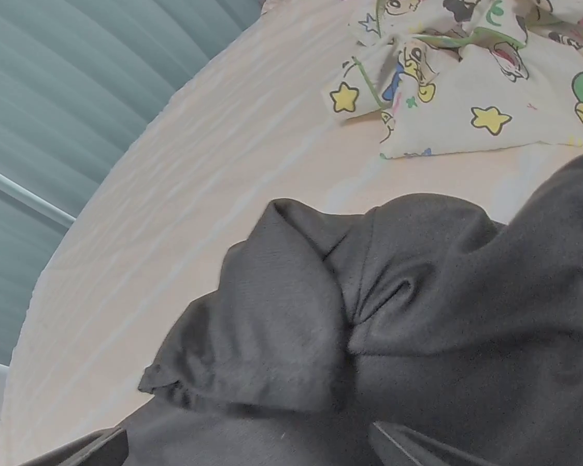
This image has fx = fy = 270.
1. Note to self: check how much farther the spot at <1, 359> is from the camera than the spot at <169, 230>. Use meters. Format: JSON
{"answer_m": 0.888}
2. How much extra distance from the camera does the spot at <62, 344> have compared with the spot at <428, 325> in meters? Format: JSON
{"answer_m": 0.230}
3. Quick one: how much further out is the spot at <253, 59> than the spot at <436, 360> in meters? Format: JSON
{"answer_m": 0.430}
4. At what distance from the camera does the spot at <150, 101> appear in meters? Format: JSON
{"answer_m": 1.128}
